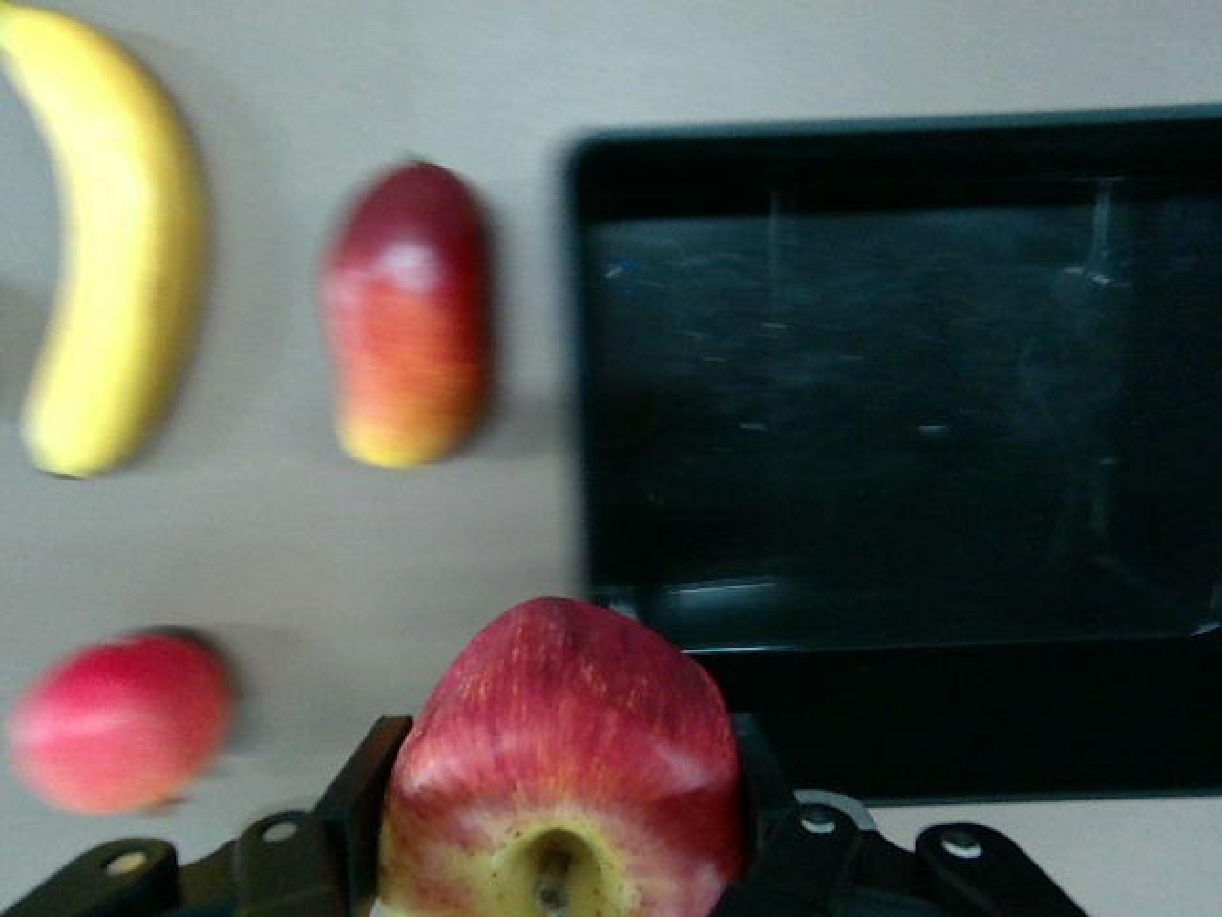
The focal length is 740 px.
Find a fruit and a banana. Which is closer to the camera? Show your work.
Fruit: pixel (566, 774), depth ≈ 12.1 cm
Banana: pixel (128, 176), depth ≈ 27.7 cm
Compare the depths: 12.1 < 27.7
Closer to the camera: fruit
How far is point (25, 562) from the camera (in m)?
0.36
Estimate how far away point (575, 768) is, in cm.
12.2
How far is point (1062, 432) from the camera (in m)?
0.34
